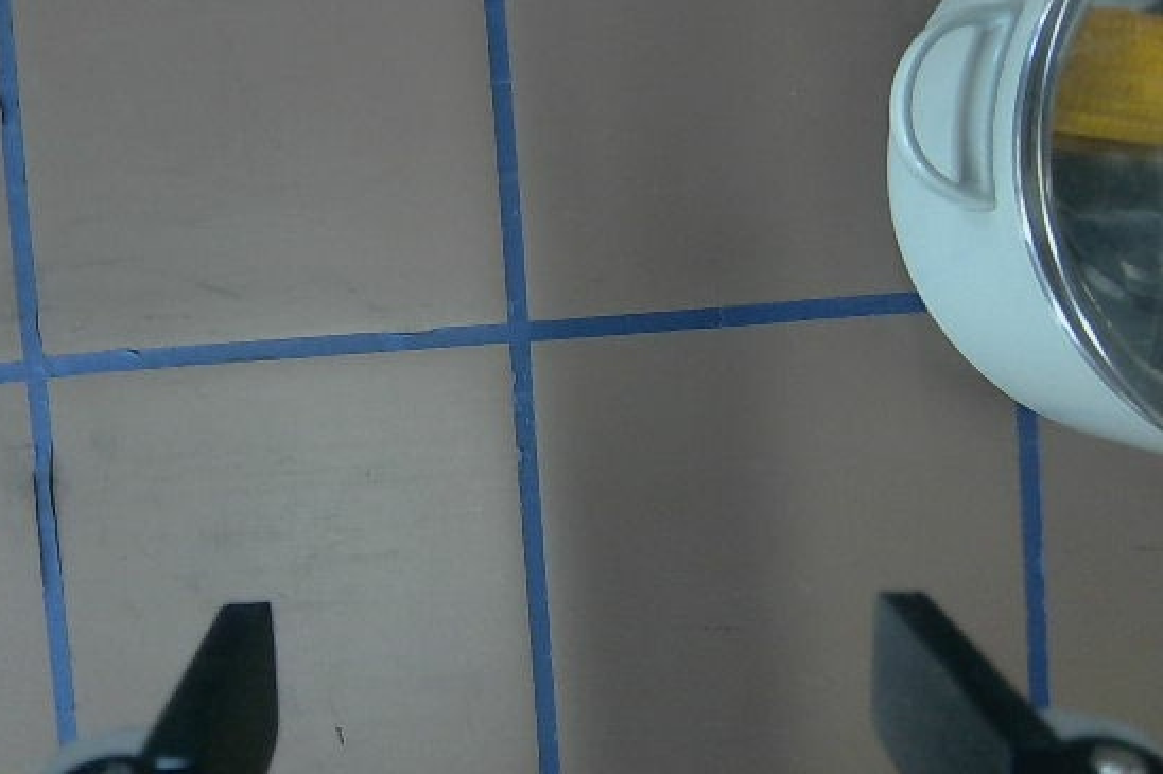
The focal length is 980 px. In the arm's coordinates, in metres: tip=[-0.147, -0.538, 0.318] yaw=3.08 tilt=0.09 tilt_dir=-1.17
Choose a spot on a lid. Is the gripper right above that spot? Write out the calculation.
Lid: at (1094, 83)
Spot straight below the gripper: (542, 371)
Offset right in the picture ≈ 0.208 m
Offset up in the picture ≈ 0.121 m
Picture right, in the arm's axes = (cos(yaw), sin(yaw)) = (cos(3.08), sin(3.08)) = (-0.998, 0.062)
Picture up, in the arm's axes = (-sin(yaw), cos(yaw)) = (-0.062, -0.998)
Move = offset right × picture right + offset up × picture up = 0.208 × (-0.998, 0.062) + 0.121 × (-0.062, -0.998) = (-0.215, -0.108) m
New position = tip + move = (-0.147, -0.538) + (-0.215, -0.108) = (-0.362, -0.646) m
Length of the move = √((-0.215)² + (-0.108)²) = 0.241 m
Lined up (within 0.02 m)? 0.241 ≥ 0.02, so no
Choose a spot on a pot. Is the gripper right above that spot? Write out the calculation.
Pot: at (1028, 85)
Spot straight below the gripper: (542, 371)
Offset right in the picture ≈ 0.164 m
Offset up in the picture ≈ 0.114 m
Picture right, in the arm's axes = (cos(yaw), sin(yaw)) = (cos(3.08), sin(3.08)) = (-0.998, 0.062)
Picture up, in the arm's axes = (-sin(yaw), cos(yaw)) = (-0.062, -0.998)
Move = offset right × picture right + offset up × picture up = 0.164 × (-0.998, 0.062) + 0.114 × (-0.062, -0.998) = (-0.171, -0.104) m
New position = tip + move = (-0.147, -0.538) + (-0.171, -0.104) = (-0.318, -0.642) m
Length of the move = √((-0.171)² + (-0.104)²) = 0.200 m
Lined up (within 0.02 m)? 0.200 ≥ 0.02, so no
